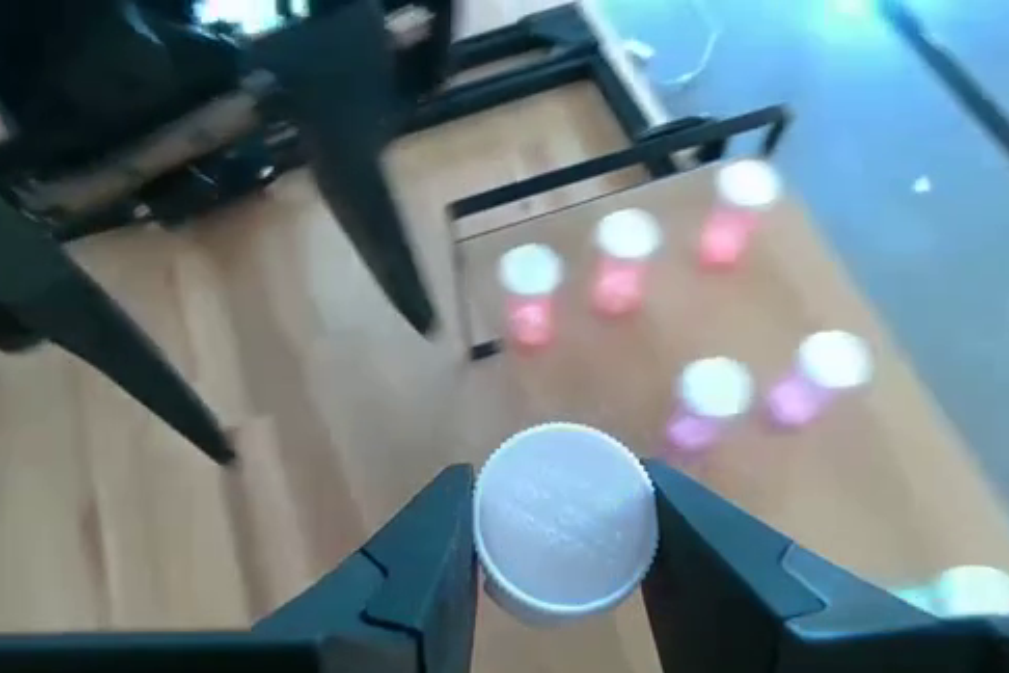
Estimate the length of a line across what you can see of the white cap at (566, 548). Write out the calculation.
Physical size ≈ 2.7 cm
Edges: (557, 422), (572, 617)
Size in the image = √((572 − 557)² + (617 − 422)²) = 196 px
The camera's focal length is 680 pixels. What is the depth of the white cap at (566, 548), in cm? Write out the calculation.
Distance from the camera = focal length × physical size / size in the image = 680 × 2.7 / 196 = 9.4 cm
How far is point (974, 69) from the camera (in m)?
1.746
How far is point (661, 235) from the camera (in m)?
0.385
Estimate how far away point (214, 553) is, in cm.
46.6
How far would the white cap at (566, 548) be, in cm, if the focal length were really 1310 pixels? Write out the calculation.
Distance from the camera = focal length × physical size / size in the image = 1310 × 2.7 / 196 = 18.0 cm
